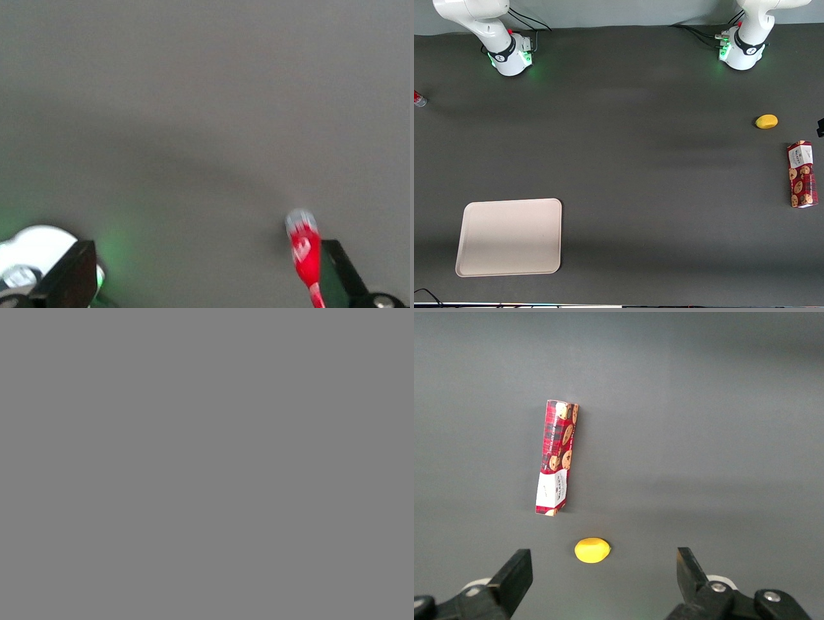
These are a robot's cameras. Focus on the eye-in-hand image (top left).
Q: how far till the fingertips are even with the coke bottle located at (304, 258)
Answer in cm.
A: 36.6
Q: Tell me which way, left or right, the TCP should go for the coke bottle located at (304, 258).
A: right
